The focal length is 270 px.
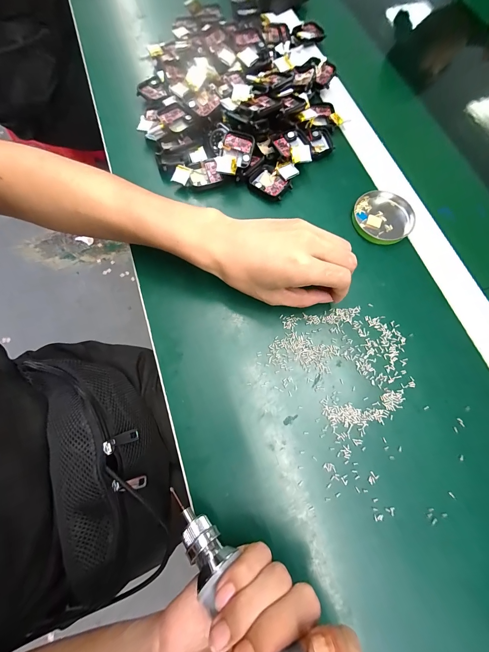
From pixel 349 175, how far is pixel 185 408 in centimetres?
32.8

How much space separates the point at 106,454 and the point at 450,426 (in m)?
0.33

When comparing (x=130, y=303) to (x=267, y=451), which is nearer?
(x=267, y=451)

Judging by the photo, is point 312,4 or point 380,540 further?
point 312,4

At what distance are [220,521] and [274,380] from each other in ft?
0.40

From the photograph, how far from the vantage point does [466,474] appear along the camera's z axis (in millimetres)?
226

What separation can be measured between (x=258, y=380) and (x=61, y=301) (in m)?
1.04

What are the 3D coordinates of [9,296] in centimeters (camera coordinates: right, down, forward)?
(-86.1, -11.0, 98.8)

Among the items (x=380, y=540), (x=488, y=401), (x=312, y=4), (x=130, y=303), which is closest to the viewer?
(x=380, y=540)

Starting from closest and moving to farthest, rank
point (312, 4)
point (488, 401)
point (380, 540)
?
point (380, 540)
point (488, 401)
point (312, 4)

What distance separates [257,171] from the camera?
1.037 ft

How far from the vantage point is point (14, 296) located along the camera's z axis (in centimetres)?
99.1

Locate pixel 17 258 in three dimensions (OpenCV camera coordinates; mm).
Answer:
(-873, -259, 1035)

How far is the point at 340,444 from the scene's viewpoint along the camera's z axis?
0.23 m

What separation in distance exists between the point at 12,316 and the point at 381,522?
47.88 inches

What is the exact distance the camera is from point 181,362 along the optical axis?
25.5 centimetres

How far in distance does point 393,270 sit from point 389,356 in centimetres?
9.8

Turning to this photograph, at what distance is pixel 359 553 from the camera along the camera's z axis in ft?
0.69

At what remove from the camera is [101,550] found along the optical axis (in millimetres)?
262

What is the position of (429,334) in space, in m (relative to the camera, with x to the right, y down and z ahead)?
(0.182, 0.008, 0.265)

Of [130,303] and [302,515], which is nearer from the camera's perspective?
[302,515]

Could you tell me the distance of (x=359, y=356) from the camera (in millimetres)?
257

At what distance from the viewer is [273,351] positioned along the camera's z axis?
0.26m
